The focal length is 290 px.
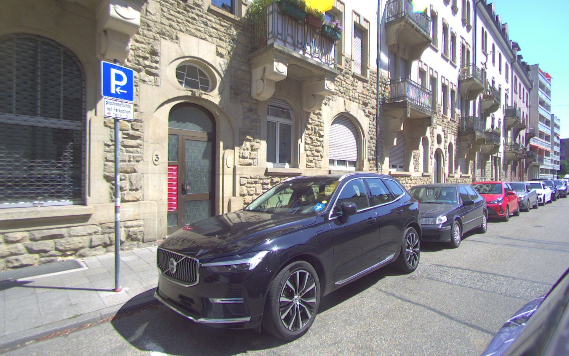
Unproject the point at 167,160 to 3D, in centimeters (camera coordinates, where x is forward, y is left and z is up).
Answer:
(637, 244, 29)

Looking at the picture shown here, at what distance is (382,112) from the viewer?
503 inches

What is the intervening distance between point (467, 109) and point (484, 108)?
4.52 metres

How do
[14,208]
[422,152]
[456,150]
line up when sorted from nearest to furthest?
[14,208] → [422,152] → [456,150]

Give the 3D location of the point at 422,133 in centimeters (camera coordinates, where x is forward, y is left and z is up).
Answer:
(1451, -700, 196)

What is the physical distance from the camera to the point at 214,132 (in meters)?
7.40

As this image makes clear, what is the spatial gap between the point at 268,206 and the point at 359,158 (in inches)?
327

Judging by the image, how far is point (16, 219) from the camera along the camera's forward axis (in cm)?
458

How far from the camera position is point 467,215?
23.3 feet

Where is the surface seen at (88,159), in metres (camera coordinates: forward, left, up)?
(5.36, 3.51, 0.26)

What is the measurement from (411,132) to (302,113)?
27.0 ft

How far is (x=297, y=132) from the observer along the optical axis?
9277 mm

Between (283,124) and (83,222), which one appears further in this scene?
(283,124)

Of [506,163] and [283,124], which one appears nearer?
[283,124]

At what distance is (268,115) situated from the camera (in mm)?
8613

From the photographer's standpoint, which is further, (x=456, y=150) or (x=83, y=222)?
(x=456, y=150)

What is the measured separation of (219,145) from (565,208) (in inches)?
687

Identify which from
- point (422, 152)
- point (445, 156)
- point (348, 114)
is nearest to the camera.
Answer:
point (348, 114)

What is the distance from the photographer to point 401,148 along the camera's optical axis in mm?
14553

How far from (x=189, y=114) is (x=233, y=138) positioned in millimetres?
1222

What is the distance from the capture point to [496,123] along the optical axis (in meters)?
28.5

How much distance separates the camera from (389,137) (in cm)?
1296

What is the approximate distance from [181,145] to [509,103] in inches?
1520
